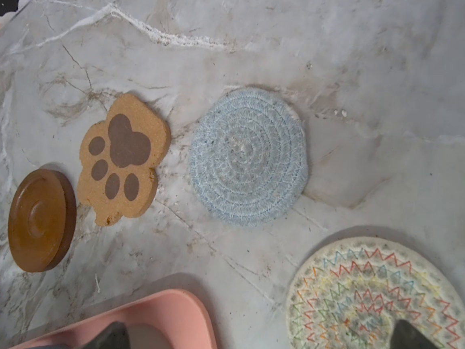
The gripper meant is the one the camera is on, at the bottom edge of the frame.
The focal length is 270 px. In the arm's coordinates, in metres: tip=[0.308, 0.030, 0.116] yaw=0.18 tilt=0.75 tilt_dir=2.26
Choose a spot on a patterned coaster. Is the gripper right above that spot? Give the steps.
Patterned coaster: at (360, 297)
Where the gripper would land: (320, 287)
Error right in the image ≈ 0.024 m
Error up in the image ≈ -0.003 m
Image right, in the arm's axes = (cos(yaw), sin(yaw)) = (cos(0.18), sin(0.18)) = (0.984, 0.179)
Image up, in the arm's axes = (-sin(yaw), cos(yaw)) = (-0.179, 0.984)
Move = error right × image right + error up × image up = 0.024 × (0.984, 0.179) + (-0.003) × (-0.179, 0.984) = (0.024, 0.001) m
Goal = tip + move = (0.308, 0.030) + (0.024, 0.001) = (0.332, 0.031) m
Distance to move = √(0.024² + 0.001²) = 0.024 m
Lined up (within 0.02 m)? 0.024 ≥ 0.02, so no
